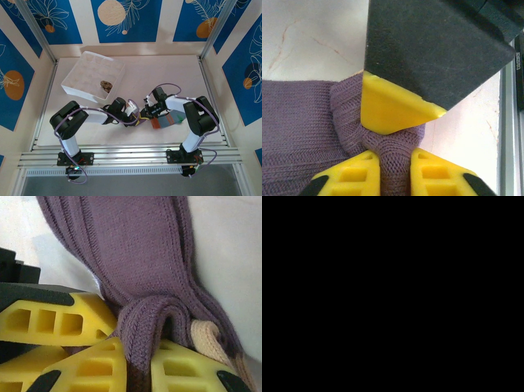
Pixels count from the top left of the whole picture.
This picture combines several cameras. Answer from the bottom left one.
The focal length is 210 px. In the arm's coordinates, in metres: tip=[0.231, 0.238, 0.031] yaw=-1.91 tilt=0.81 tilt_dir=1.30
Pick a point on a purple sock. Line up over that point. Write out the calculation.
Purple sock: at (126, 214)
Where the gripper would land: (172, 322)
Gap right in the picture ~ -0.020 m
Gap up in the picture ~ 0.053 m
Picture right, in the arm's axes = (cos(yaw), sin(yaw)) = (cos(-1.91), sin(-1.91)) = (-0.333, -0.943)
Picture up, in the arm's axes = (-sin(yaw), cos(yaw)) = (0.943, -0.333)
Move = gap right * picture right + gap up * picture up = -0.020 * (-0.333, -0.943) + 0.053 * (0.943, -0.333) = (0.057, 0.001) m
Goal = tip + move = (0.231, 0.238) + (0.057, 0.001) = (0.288, 0.239) m
Distance to move = sqrt(0.057**2 + 0.001**2) = 0.057 m
Lined up already (within 0.02 m)? 0.057 >= 0.02, so no
